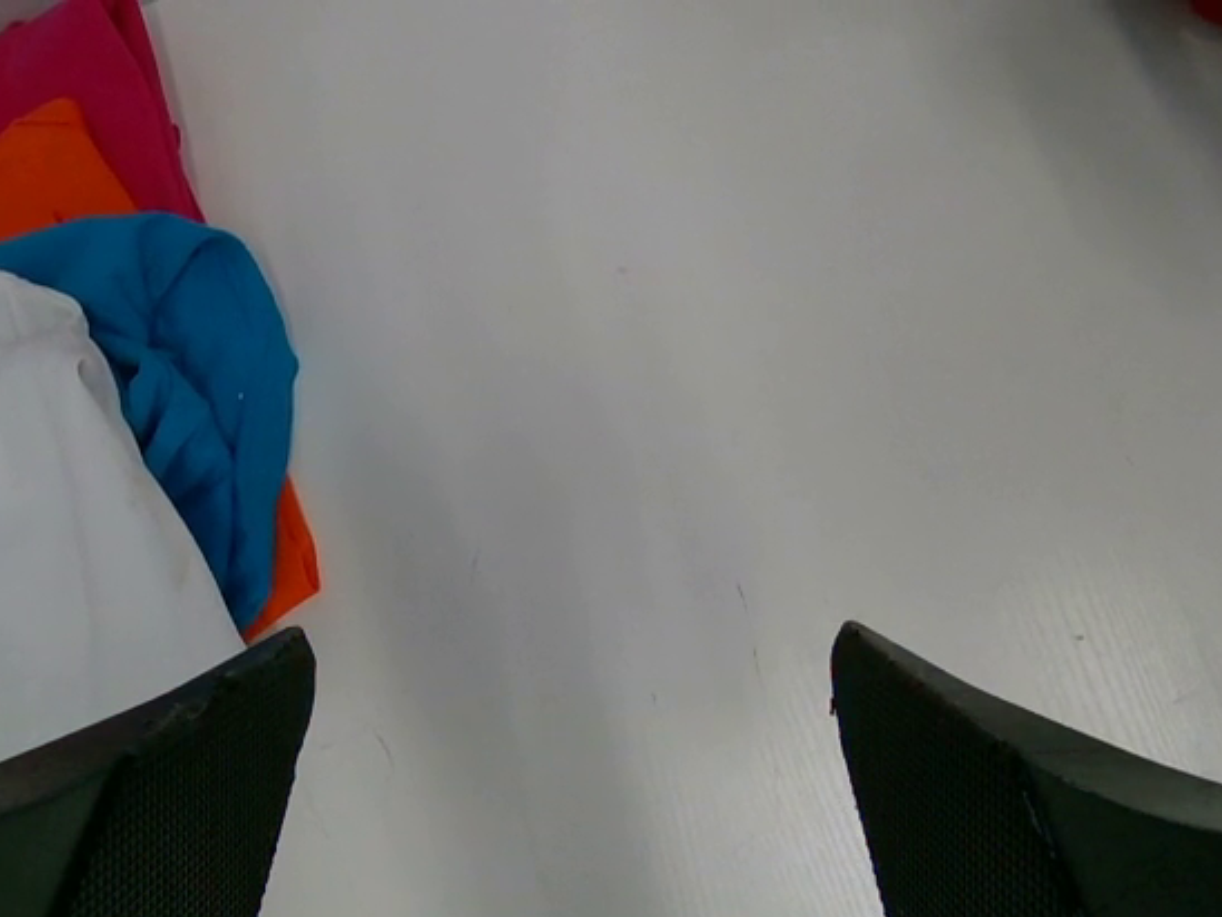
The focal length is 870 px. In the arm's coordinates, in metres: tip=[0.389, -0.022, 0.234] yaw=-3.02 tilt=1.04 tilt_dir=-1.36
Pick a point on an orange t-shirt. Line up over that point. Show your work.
Orange t-shirt: pixel (43, 177)
Spot straight below the gripper: (661, 660)
Offset right in the picture ~ -0.268 m
Offset up in the picture ~ 0.218 m
Picture right, in the arm's axes = (cos(yaw), sin(yaw)) = (cos(-3.02), sin(-3.02)) = (-0.993, -0.121)
Picture up, in the arm's axes = (-sin(yaw), cos(yaw)) = (0.121, -0.993)
Move = offset right * picture right + offset up * picture up = -0.268 * (-0.993, -0.121) + 0.218 * (0.121, -0.993) = (0.293, -0.184) m
New position = tip + move = (0.389, -0.022) + (0.293, -0.184) = (0.682, -0.206) m
Distance to move = sqrt(0.293**2 + (-0.184)**2) = 0.346 m
Lined up before moving (within 0.02 m)? 0.346 >= 0.02, so no
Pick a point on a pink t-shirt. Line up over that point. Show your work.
Pink t-shirt: pixel (88, 54)
Spot straight below the gripper: (661, 660)
Offset right in the picture ~ -0.249 m
Offset up in the picture ~ 0.275 m
Picture right, in the arm's axes = (cos(yaw), sin(yaw)) = (cos(-3.02), sin(-3.02)) = (-0.993, -0.121)
Picture up, in the arm's axes = (-sin(yaw), cos(yaw)) = (0.121, -0.993)
Move = offset right * picture right + offset up * picture up = -0.249 * (-0.993, -0.121) + 0.275 * (0.121, -0.993) = (0.281, -0.243) m
New position = tip + move = (0.389, -0.022) + (0.281, -0.243) = (0.670, -0.265) m
Distance to move = sqrt(0.281**2 + (-0.243)**2) = 0.371 m
Lined up before moving (within 0.02 m)? 0.371 >= 0.02, so no
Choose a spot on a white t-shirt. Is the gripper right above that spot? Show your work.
White t-shirt: pixel (39, 592)
Spot straight below the gripper: (661, 660)
Offset right in the picture ~ -0.233 m
Offset up in the picture ~ 0.028 m
Picture right, in the arm's axes = (cos(yaw), sin(yaw)) = (cos(-3.02), sin(-3.02)) = (-0.993, -0.121)
Picture up, in the arm's axes = (-sin(yaw), cos(yaw)) = (0.121, -0.993)
Move = offset right * picture right + offset up * picture up = -0.233 * (-0.993, -0.121) + 0.028 * (0.121, -0.993) = (0.235, 0.000) m
New position = tip + move = (0.389, -0.022) + (0.235, 0.000) = (0.624, -0.022) m
Distance to move = sqrt(0.235**2 + 0.000**2) = 0.235 m
Lined up (within 0.02 m)? 0.235 >= 0.02, so no
